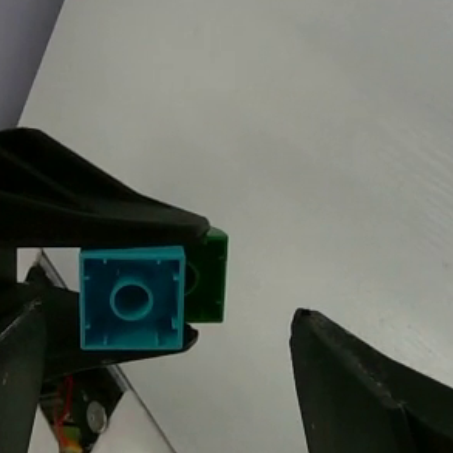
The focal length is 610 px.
### Could a parallel gripper set to 0.02 meters close around the cyan brick?
(A) No
(B) Yes
A

### Estimate how far from the lens the cyan brick is.
(A) 0.10 meters
(B) 0.34 meters
(C) 0.19 meters
(D) 0.62 meters
C

